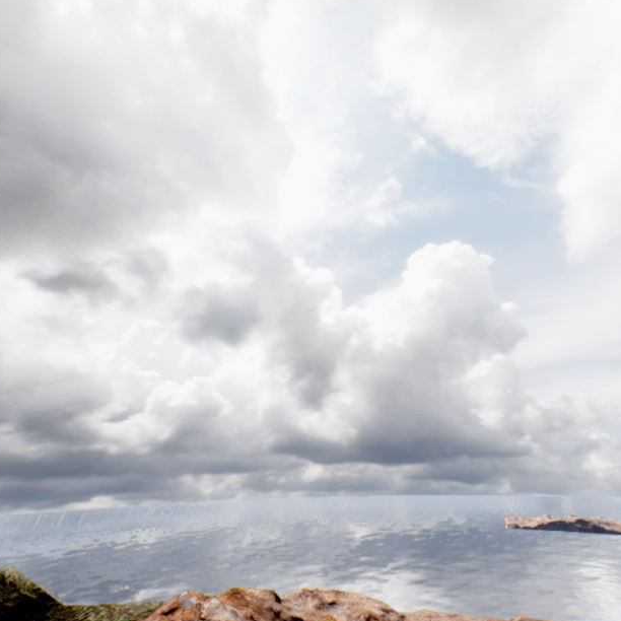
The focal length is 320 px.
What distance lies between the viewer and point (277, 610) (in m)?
28.2

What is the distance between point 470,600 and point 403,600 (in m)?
14.3

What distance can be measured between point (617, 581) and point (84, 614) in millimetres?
116048

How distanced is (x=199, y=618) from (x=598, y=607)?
88.4m

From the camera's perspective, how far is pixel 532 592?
240 feet

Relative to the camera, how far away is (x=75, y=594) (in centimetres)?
7453

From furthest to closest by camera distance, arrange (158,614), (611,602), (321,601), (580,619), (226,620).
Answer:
1. (611,602)
2. (580,619)
3. (321,601)
4. (158,614)
5. (226,620)

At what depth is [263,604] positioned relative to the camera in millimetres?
27781

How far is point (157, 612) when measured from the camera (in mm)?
23177

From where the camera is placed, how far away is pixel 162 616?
2281 cm

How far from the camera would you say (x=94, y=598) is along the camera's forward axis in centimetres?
7201

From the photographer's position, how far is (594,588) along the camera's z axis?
75202 mm

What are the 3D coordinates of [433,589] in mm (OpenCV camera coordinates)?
(28987, 66531, 75382)

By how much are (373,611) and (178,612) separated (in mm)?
22331

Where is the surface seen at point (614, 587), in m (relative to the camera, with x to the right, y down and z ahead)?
(71.53, 66.11, 75.59)

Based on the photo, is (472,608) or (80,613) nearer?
(80,613)

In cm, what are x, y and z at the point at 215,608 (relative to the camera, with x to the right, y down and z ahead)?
(-664, 2112, 2234)

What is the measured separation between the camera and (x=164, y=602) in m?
26.1

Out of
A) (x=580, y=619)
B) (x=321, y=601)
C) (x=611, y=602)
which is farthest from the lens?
(x=611, y=602)

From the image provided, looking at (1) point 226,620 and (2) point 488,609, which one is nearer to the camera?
(1) point 226,620

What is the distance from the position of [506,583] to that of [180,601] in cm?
9158

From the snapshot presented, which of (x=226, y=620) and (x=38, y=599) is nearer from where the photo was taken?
(x=226, y=620)

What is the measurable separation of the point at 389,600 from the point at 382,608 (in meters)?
46.7
